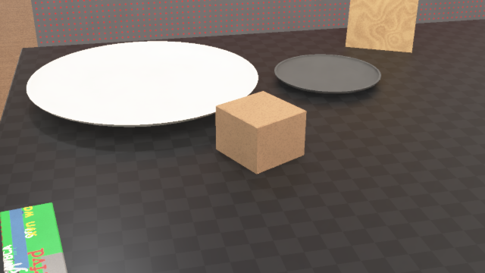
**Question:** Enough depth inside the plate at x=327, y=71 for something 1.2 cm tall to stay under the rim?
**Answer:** no

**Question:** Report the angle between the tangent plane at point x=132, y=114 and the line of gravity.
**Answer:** approximately 90°

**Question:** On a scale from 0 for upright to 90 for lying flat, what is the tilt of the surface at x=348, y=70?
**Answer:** approximately 89°

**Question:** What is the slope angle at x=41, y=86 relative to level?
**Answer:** approximately 24°

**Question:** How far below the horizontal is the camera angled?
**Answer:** approximately 26°

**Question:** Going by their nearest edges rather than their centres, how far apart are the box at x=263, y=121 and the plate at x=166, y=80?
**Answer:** approximately 3.7 cm

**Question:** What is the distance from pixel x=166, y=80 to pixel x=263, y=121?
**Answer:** approximately 24.5 cm

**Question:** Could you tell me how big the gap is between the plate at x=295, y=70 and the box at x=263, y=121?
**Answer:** approximately 11.5 cm

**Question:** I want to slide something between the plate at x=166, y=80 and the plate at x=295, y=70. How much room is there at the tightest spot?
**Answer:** approximately 3.0 cm

